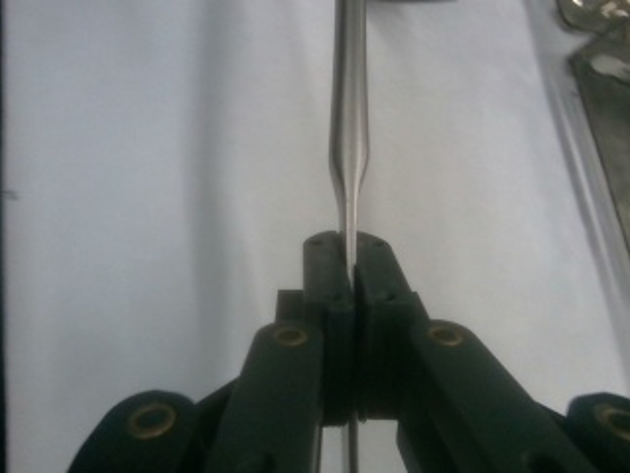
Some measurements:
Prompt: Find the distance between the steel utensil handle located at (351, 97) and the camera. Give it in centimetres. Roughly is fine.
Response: 10 cm

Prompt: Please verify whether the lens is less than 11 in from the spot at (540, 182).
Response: Yes

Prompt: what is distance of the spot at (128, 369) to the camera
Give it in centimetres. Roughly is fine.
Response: 12 cm

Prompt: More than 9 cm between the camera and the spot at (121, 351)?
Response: Yes

